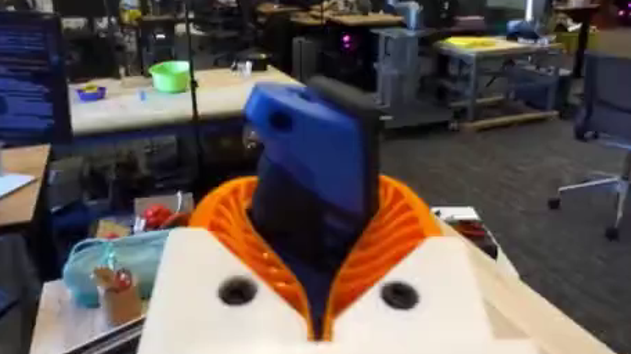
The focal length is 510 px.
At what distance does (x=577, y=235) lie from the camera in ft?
8.894

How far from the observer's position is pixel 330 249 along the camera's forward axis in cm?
15.4

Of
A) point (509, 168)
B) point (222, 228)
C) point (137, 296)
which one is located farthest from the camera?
point (509, 168)

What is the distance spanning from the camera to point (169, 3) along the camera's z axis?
4.030m

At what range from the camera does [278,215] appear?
0.156 m

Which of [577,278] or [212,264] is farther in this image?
[577,278]

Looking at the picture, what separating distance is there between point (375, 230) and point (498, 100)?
508.6 centimetres

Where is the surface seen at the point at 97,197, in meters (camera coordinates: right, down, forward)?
(-1.181, 0.108, 2.719)

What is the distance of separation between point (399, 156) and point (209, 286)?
3706 millimetres

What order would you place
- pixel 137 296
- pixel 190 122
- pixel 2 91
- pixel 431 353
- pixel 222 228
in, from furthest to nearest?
pixel 190 122
pixel 2 91
pixel 137 296
pixel 222 228
pixel 431 353

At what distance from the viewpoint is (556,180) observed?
3.369 m

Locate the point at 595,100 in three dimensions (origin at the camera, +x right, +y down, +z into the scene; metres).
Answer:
(1.508, -0.416, 2.748)

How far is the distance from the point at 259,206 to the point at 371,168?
1.48 inches

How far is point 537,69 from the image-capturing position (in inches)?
188.31

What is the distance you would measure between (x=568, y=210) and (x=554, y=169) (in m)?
0.646

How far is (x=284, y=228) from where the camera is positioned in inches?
6.19

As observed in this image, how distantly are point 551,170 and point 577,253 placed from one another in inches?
43.20

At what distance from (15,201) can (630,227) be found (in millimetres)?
2895

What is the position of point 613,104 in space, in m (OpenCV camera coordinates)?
(1.566, -0.384, 2.685)

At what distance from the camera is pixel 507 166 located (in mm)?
3576

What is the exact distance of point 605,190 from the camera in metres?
3.228

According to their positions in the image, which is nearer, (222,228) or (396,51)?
(222,228)

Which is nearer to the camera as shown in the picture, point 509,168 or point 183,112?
point 183,112
